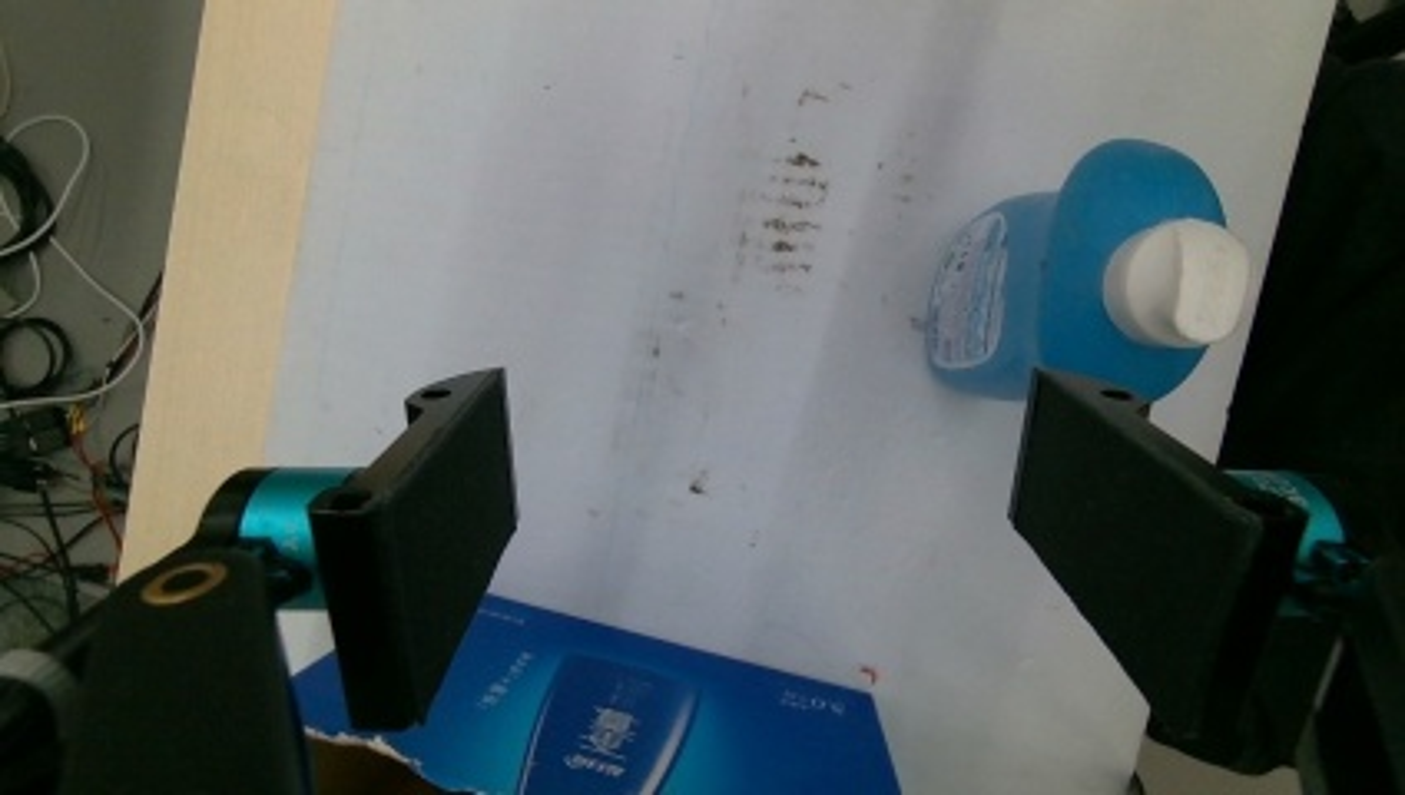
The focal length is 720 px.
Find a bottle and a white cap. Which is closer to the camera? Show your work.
Bottle: at (1091, 286), depth: about 20.2 cm
White cap: at (1178, 269), depth: about 17.5 cm
Comparison: 17.5 < 20.2
Closer to the camera: white cap
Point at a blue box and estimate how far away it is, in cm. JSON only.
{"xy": [581, 707], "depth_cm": 30.6}
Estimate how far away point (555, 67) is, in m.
0.38
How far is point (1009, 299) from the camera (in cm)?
24.7
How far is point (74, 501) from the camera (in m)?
1.17
